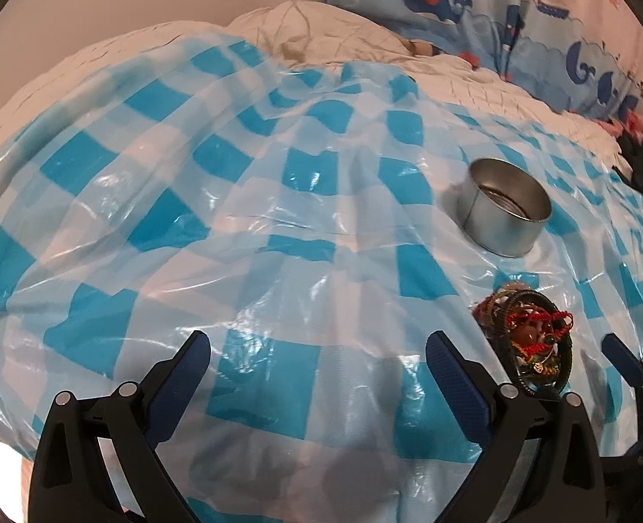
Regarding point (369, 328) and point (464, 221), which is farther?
point (464, 221)

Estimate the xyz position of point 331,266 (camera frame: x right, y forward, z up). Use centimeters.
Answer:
(0.7, 17.5, -0.3)

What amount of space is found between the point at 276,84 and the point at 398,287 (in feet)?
1.333

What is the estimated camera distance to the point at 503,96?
0.551 metres

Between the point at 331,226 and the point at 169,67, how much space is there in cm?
26.0

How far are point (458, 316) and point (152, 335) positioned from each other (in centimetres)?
18.1

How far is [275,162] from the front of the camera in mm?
245

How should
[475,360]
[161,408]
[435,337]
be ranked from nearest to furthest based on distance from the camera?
[161,408]
[435,337]
[475,360]

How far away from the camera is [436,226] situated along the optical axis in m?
0.213

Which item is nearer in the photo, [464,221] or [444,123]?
[464,221]

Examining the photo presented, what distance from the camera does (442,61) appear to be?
2.197 feet

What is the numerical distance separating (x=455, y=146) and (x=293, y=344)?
306 mm

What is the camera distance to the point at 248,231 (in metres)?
0.218

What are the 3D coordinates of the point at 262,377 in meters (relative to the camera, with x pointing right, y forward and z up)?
(-0.032, 0.135, -0.063)

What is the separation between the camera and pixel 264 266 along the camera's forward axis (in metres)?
0.168

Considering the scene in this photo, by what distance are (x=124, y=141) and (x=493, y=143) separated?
1.423 feet

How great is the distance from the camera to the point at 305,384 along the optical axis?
5.29 inches

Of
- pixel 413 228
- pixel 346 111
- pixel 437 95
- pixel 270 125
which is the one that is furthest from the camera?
pixel 437 95

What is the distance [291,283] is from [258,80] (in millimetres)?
346

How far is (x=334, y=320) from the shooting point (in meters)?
0.147

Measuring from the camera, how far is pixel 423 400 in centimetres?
12.1

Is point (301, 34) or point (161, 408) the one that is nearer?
point (161, 408)

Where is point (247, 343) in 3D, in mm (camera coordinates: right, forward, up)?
(-42, 143, -47)
